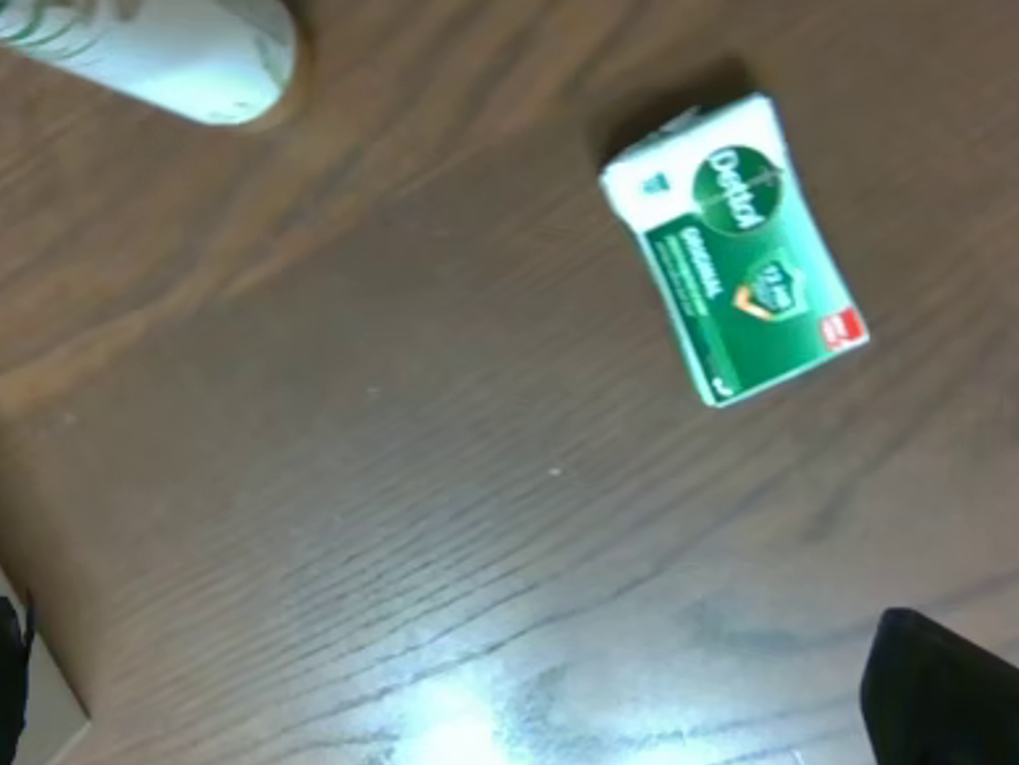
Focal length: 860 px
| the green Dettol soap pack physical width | 50 millimeters |
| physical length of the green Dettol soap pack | 88 millimeters |
